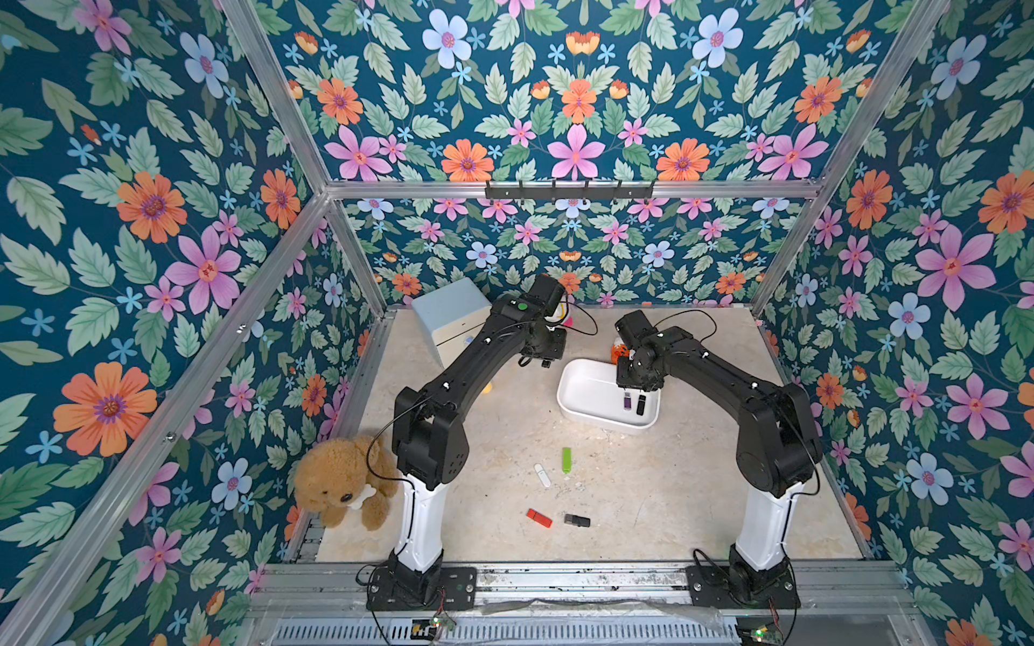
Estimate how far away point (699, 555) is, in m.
0.78
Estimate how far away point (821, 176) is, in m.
0.93
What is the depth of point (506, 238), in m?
1.08
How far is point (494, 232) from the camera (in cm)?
106.4
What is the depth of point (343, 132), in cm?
86.2
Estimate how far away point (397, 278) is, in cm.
119.2
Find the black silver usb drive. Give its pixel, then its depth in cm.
(572, 519), 83.2 cm
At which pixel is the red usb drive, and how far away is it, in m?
(543, 520), 0.836 m
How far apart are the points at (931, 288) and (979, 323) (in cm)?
10.1
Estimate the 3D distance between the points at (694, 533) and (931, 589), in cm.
40.4
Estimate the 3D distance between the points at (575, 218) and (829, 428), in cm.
82.3
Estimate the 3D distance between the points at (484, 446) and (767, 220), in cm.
93.4
